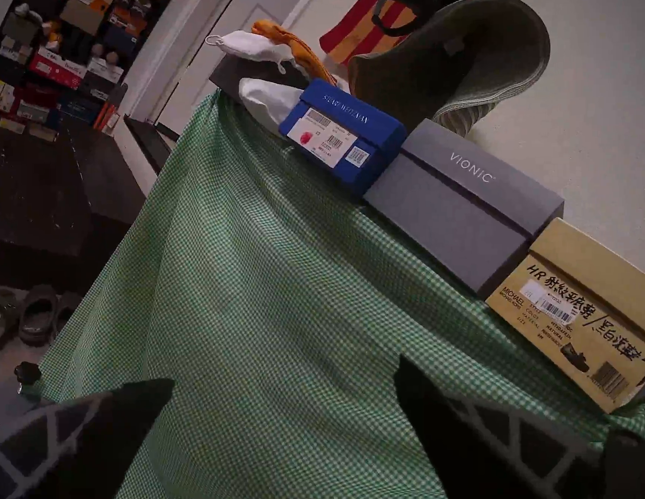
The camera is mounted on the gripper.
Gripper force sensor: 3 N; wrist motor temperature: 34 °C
Compute the depth of pixel x=31, y=254 in camera coordinates.
Answer: 101.5 centimeters
Tell me the distance between the green-and-white check cloth at x=274, y=287 and the point at x=478, y=44.
Answer: 47.7 centimeters
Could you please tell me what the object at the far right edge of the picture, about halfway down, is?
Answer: It is a tan shoe box with handwriting and a barcode label on it.
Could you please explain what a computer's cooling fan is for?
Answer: It moves air through the computer to carry heat away from its parts.
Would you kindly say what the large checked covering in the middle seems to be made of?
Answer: Woven fabric
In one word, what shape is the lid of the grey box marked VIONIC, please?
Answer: Rectangular
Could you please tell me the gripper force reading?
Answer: 3 N
